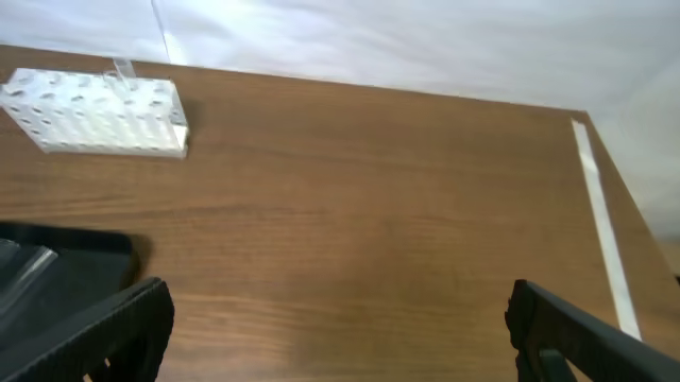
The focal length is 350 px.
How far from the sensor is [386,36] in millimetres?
536

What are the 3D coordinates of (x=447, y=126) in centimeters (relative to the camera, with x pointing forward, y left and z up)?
(59.4, -18.7, 11.6)

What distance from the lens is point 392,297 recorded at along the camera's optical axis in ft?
1.37

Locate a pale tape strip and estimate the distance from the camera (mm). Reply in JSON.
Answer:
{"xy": [600, 223], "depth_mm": 531}

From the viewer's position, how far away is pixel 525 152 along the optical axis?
0.59 meters

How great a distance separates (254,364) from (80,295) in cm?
19.9

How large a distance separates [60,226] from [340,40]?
0.44 m

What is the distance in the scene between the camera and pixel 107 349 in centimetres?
7.3

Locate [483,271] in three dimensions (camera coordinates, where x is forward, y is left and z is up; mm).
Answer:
(456, -192, -101)

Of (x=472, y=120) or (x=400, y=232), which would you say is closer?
(x=400, y=232)

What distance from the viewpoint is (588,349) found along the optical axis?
6.8 cm

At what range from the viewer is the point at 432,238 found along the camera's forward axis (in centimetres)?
47.2

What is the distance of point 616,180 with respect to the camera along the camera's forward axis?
58.7cm

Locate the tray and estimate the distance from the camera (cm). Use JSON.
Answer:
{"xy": [74, 249], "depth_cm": 38.7}

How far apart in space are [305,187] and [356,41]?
0.25 metres

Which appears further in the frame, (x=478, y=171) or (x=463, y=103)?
(x=463, y=103)

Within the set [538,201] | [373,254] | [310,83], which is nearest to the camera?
[373,254]

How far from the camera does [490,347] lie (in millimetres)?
403

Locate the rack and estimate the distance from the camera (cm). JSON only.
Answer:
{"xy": [96, 111], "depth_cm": 40.2}

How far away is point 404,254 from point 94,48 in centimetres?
57.7
